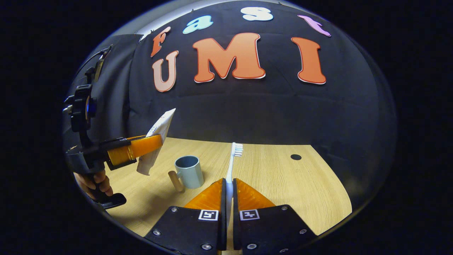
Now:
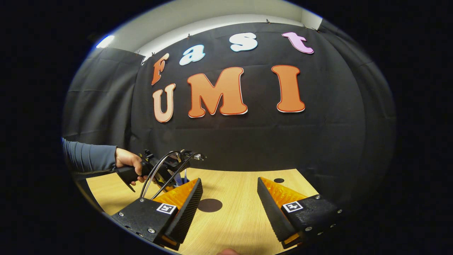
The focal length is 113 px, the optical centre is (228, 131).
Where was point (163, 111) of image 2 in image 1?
[164, 79]
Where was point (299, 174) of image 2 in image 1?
[315, 151]
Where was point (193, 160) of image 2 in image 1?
[198, 130]
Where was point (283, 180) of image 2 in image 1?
[300, 156]
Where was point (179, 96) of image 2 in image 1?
[183, 62]
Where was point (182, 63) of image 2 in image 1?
[186, 32]
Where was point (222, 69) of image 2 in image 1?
[234, 34]
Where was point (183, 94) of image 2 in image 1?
[188, 59]
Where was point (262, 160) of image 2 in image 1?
[278, 132]
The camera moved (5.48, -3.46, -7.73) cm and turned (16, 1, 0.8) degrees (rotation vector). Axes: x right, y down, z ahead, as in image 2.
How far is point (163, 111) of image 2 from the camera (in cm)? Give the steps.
Match in image 1: (164, 79)
Lens distortion: too large to triangulate
Depth by eye ≈ 75.2 cm
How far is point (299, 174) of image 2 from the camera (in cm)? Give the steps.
Match in image 1: (315, 151)
Lens distortion: too large to triangulate
Depth by eye ≈ 47.4 cm
